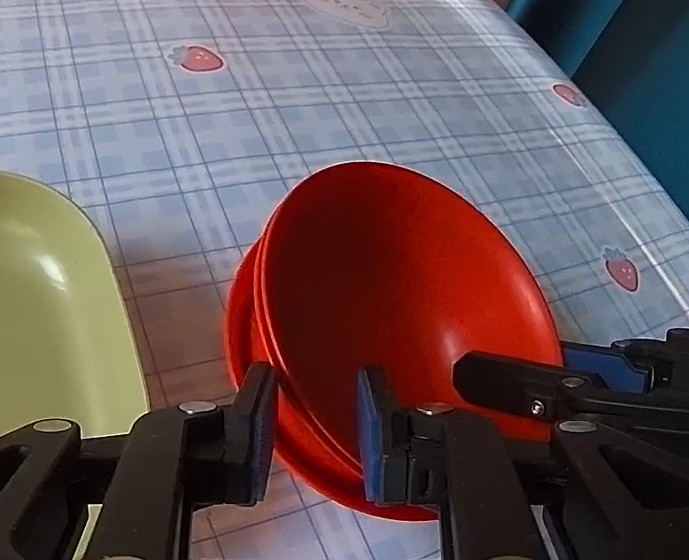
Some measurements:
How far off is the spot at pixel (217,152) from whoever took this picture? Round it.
0.30m.
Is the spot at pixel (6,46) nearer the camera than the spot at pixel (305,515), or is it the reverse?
The spot at pixel (305,515).
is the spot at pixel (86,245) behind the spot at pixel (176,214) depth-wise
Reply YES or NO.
NO.
